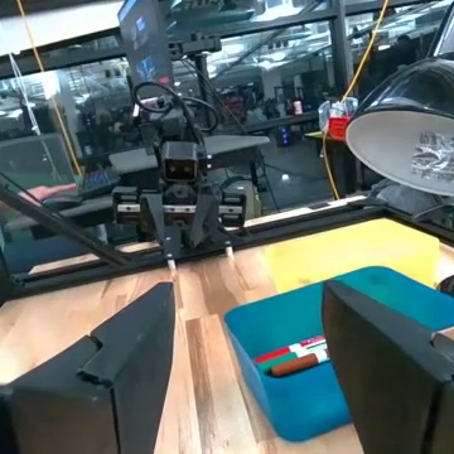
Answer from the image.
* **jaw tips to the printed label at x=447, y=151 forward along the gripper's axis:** 21.7 cm
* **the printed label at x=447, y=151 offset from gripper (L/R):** right by 16.8 cm
